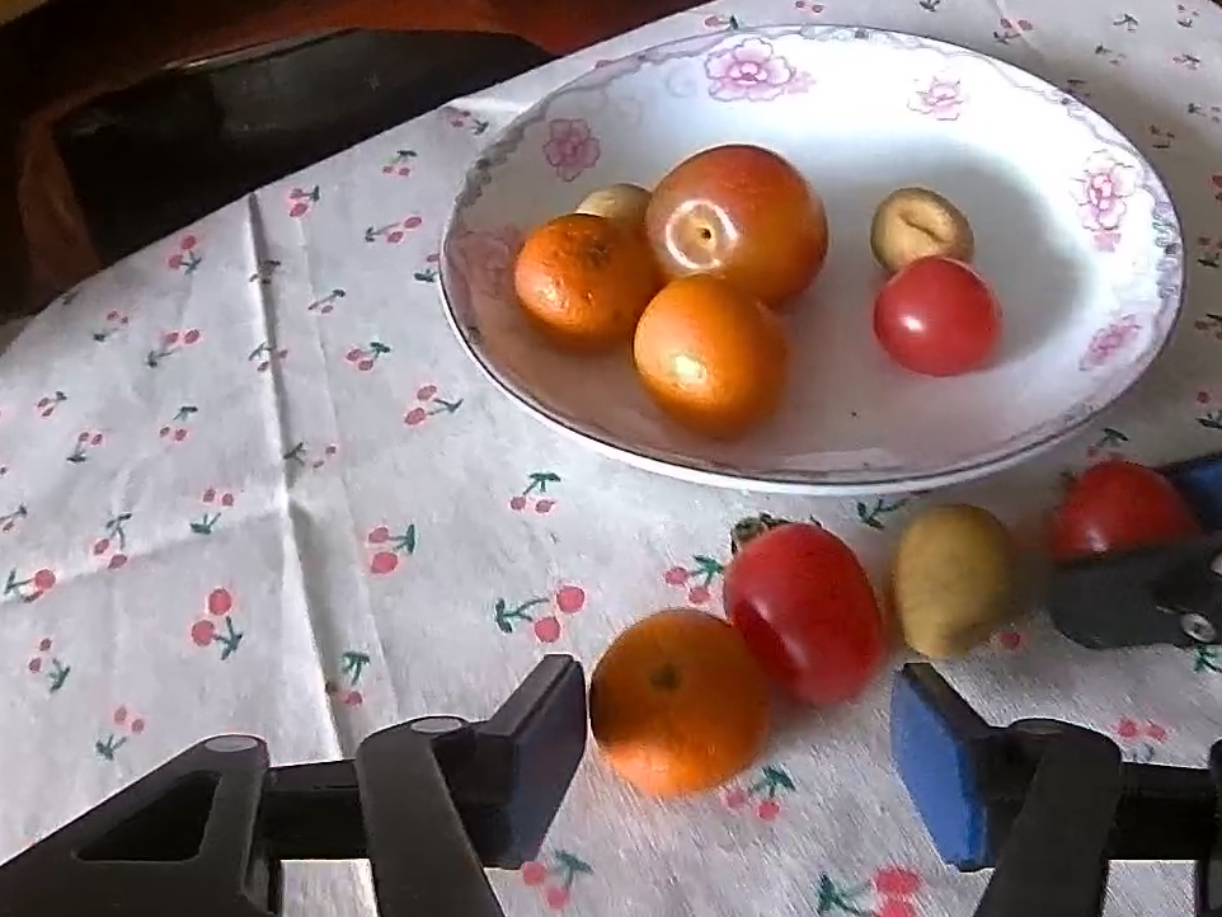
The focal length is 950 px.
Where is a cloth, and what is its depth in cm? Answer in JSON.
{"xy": [235, 492], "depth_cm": 21.3}
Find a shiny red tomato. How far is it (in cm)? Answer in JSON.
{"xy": [934, 314], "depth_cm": 20.5}
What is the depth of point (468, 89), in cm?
36.2
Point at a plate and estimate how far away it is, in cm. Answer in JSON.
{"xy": [1075, 222], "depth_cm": 24.0}
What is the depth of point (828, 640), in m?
0.164
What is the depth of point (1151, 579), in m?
0.151
